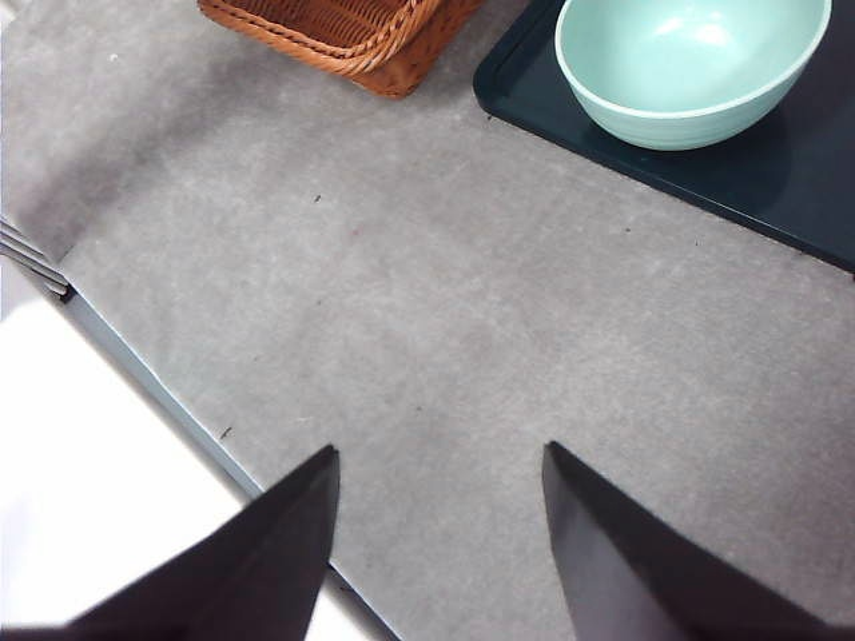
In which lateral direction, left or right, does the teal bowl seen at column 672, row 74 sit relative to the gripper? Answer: right
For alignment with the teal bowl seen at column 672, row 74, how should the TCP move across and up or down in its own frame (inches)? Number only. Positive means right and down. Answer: (5.2, -3.0)
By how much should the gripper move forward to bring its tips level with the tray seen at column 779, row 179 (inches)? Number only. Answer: 7.8
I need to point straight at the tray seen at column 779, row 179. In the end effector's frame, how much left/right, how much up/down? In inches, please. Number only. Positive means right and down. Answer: (6.6, -1.1)
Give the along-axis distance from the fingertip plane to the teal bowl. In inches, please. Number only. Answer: 10.3
